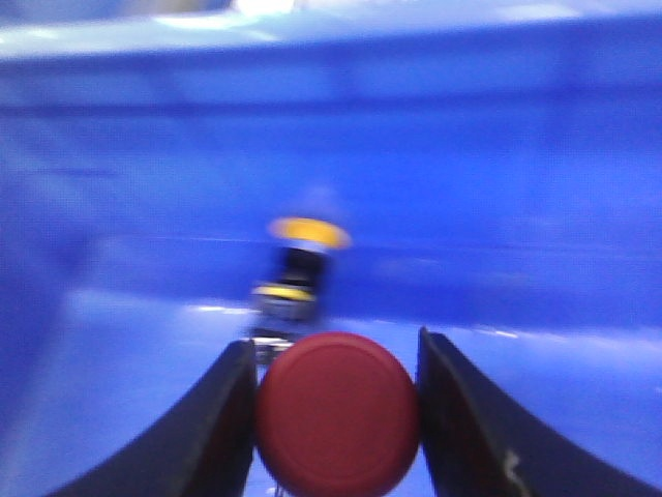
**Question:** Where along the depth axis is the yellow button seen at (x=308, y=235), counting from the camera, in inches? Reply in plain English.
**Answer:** The z-distance from the camera to the yellow button seen at (x=308, y=235) is 10.2 inches.

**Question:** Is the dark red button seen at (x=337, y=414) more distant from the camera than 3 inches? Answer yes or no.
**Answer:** Yes.

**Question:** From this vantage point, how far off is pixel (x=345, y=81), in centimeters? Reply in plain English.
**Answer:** The estimated depth of pixel (x=345, y=81) from the camera is 15.9 centimeters.

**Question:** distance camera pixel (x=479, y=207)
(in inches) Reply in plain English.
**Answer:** The range from the camera to pixel (x=479, y=207) is 8.5 inches.

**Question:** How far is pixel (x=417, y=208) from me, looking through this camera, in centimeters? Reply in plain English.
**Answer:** In this image, the depth of pixel (x=417, y=208) is roughly 22.6 centimeters.

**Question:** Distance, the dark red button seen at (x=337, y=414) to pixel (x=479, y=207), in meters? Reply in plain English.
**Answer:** The segment joining the dark red button seen at (x=337, y=414) and pixel (x=479, y=207) has a length of 0.137 meters.

